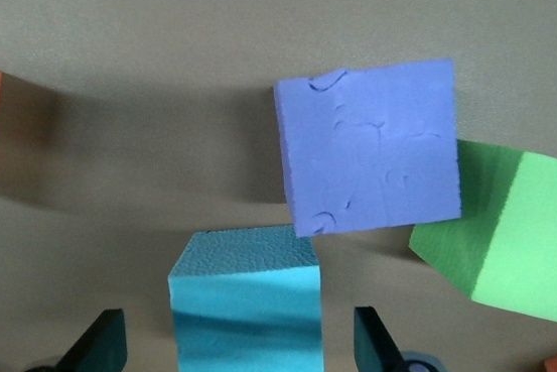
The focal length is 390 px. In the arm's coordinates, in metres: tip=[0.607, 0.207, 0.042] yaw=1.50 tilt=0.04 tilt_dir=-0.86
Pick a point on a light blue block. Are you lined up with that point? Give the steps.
Light blue block: at (245, 285)
Spot straight below the gripper: (240, 314)
Offset right in the image ≈ 0.003 m
Offset up in the image ≈ 0.018 m
Image right, in the arm's axes = (cos(yaw), sin(yaw)) = (cos(1.50), sin(1.50)) = (0.071, 0.997)
Image up, in the arm's axes = (-sin(yaw), cos(yaw)) = (-0.997, 0.071)
Move = offset right × image right + offset up × image up = 0.003 × (0.071, 0.997) + 0.018 × (-0.997, 0.071) = (-0.018, 0.004) m
Goal = tip + move = (0.607, 0.207) + (-0.018, 0.004) = (0.589, 0.211) m
Distance to move = √((-0.018)² + 0.004²) = 0.018 m
Lined up (within 0.02 m)? 0.018 < 0.02, so yes
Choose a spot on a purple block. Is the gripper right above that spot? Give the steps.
Purple block: at (368, 135)
Spot straight below the gripper: (240, 314)
Offset right in the image ≈ 0.049 m
Offset up in the image ≈ 0.075 m
Image right, in the arm's axes = (cos(yaw), sin(yaw)) = (cos(1.50), sin(1.50)) = (0.071, 0.997)
Image up, in the arm's axes = (-sin(yaw), cos(yaw)) = (-0.997, 0.071)
Move = offset right × image right + offset up × image up = 0.049 × (0.071, 0.997) + 0.075 × (-0.997, 0.071) = (-0.071, 0.054) m
Goal = tip + move = (0.607, 0.207) + (-0.071, 0.054) = (0.536, 0.261) m
Distance to move = √((-0.071)² + 0.054²) = 0.089 m
Lined up (within 0.02 m)? 0.089 ≥ 0.02, so no
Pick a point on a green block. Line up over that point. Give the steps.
Green block: at (513, 253)
Spot straight below the gripper: (240, 314)
Offset right in the image ≈ 0.103 m
Offset up in the image ≈ 0.029 m
Image right, in the arm's axes = (cos(yaw), sin(yaw)) = (cos(1.50), sin(1.50)) = (0.071, 0.997)
Image up, in the arm's axes = (-sin(yaw), cos(yaw)) = (-0.997, 0.071)
Move = offset right × image right + offset up × image up = 0.103 × (0.071, 0.997) + 0.029 × (-0.997, 0.071) = (-0.022, 0.105) m
Goal = tip + move = (0.607, 0.207) + (-0.022, 0.105) = (0.585, 0.312) m
Distance to move = √((-0.022)² + 0.105²) = 0.107 m
Lined up to begin with (within 0.02 m)? 0.107 ≥ 0.02, so no
